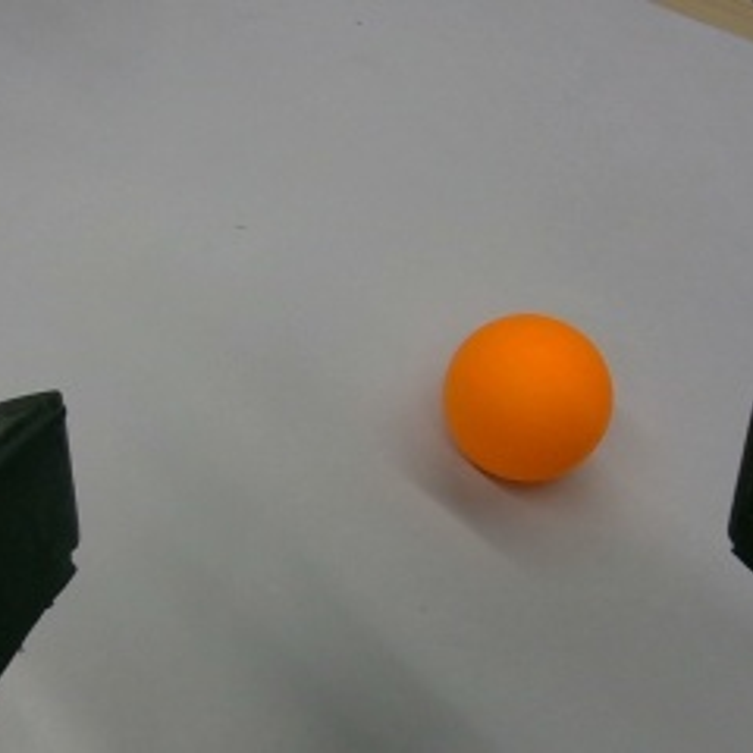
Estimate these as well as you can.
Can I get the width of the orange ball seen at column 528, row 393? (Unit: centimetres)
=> Around 3.8 cm
